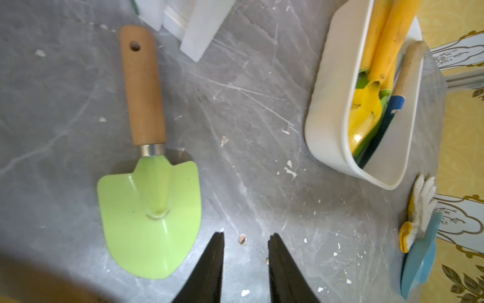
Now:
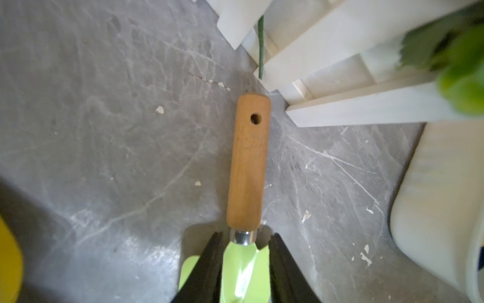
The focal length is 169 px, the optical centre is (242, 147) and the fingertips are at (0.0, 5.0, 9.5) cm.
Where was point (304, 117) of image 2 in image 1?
[190, 46]
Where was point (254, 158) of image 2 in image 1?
[141, 80]
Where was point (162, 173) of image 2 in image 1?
[59, 113]
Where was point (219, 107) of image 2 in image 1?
[107, 48]
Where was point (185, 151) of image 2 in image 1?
[79, 90]
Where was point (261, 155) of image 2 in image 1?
[148, 77]
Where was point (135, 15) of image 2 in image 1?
out of view
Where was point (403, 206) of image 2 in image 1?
[311, 122]
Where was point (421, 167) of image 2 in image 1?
[320, 86]
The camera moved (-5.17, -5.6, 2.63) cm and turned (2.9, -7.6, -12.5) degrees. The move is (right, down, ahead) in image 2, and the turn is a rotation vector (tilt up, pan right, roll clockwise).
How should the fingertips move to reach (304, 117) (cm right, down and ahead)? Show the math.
Match in image 1: (190, 46)
Lens distortion: small
Without the rotation = (190, 46) rotated by (-2.9, 7.6, 12.5) degrees = (235, 53)
Parallax in x = 235 - 304 = -69 px
Pixels from centre = 235 - 242 = -7 px
Depth = (focal length * move right - pixels from centre * move ahead) / parallax = (169 * (-5.17) - (-7) * 2.63) / (-69) = (-873.73 - (-18.41)) / (-69) = -855.32 / (-69) = 12.4 cm
Right of the camera = (x - centre x) * depth / focal length = (304 - 242) * 12.4 / 169 = 4.5 cm
Down from the camera = (y - centre y) * depth / focal length = (117 - 147) * 12.4 / 169 = -2.2 cm
From the fingertips = (right, down, depth) - fingertips = (4.5, -2.2, 12.4) - (0.0, 5.0, 9.5) = (4.5, -7.2, 2.9) cm
Is that point where the fingertips would close? no
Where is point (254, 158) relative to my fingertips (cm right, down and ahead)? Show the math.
Match in image 1: (141, 80)
Lens distortion: small
Without the rotation = (141, 80) rotated by (-2.9, 7.6, 12.5) degrees = (185, 77)
Parallax in y = 77 - 158 = -81 px
Pixels from centre = 77 - 147 = -70 px
Depth = (focal length * move down - pixels from centre * move ahead) / parallax = (169 * (-5.6) - (-70) * 2.63) / (-81) = (-946.4 - (-184.1)) / (-81) = -762.3 / (-81) = 9.4 cm
Right of the camera = (x - centre x) * depth / focal length = (254 - 242) * 9.4 / 169 = 0.7 cm
Down from the camera = (y - centre y) * depth / focal length = (158 - 147) * 9.4 / 169 = 0.6 cm
From the fingertips = (right, down, depth) - fingertips = (0.7, 0.6, 9.4) - (0.0, 5.0, 9.5) = (0.7, -4.4, -0.1) cm
Is that point where the fingertips would close? no
